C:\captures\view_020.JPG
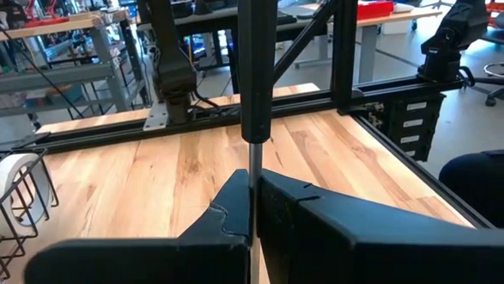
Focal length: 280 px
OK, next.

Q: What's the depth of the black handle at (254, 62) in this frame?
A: 3.1 inches
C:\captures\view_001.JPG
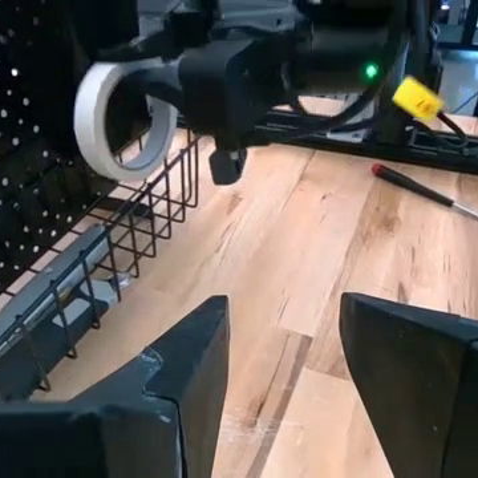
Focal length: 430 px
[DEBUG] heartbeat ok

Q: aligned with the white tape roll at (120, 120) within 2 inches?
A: no
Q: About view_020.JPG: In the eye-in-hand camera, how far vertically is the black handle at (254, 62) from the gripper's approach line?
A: 1.9 inches up
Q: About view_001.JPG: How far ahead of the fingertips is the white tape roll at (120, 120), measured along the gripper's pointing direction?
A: 10.2 inches
